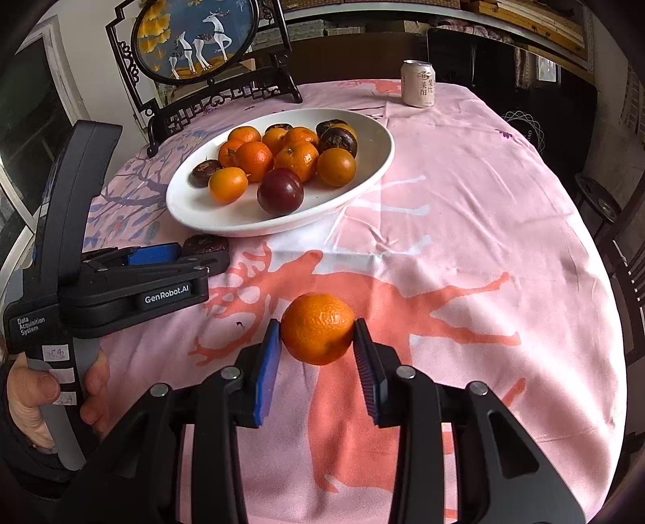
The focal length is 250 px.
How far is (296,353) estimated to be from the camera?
0.384ft

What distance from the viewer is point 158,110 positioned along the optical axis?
1.430 feet

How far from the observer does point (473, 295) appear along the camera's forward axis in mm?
141

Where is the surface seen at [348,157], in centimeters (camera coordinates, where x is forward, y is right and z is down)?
(20.7, 2.6, -9.4)

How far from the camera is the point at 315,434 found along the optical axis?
114 millimetres

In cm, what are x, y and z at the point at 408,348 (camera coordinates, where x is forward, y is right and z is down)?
(13.4, 5.3, 5.0)

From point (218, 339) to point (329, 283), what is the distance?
8.8 centimetres

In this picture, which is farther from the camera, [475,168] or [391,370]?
[475,168]

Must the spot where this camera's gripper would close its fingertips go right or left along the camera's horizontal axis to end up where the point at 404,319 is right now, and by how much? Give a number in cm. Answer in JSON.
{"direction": "right", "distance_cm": 5.2}

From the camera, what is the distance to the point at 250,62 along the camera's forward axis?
0.926 metres

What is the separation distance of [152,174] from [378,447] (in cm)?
52.2

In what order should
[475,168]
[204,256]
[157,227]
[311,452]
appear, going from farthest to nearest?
[157,227], [475,168], [204,256], [311,452]

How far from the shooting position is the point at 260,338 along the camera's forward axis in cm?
15.6

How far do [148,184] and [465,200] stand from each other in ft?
1.552

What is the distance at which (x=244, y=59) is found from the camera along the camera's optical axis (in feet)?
3.043

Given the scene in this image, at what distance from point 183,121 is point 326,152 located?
52.3 centimetres

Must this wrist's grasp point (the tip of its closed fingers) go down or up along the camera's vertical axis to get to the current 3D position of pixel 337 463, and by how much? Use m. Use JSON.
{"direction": "down", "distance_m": 0.071}

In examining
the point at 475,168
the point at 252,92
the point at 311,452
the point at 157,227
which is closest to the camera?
the point at 311,452

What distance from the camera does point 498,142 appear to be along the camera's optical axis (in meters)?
0.251

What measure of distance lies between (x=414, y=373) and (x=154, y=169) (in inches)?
20.95

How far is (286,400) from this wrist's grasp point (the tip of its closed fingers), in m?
0.048

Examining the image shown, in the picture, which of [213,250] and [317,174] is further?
[317,174]

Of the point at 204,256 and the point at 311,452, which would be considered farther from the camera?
the point at 204,256

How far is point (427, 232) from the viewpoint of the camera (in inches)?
7.27

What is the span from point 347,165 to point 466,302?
14.8cm

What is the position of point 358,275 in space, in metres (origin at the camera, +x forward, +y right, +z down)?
(0.169, 0.027, 0.009)

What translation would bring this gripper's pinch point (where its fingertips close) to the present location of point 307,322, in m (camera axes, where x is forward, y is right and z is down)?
(-0.015, -0.006, -0.009)
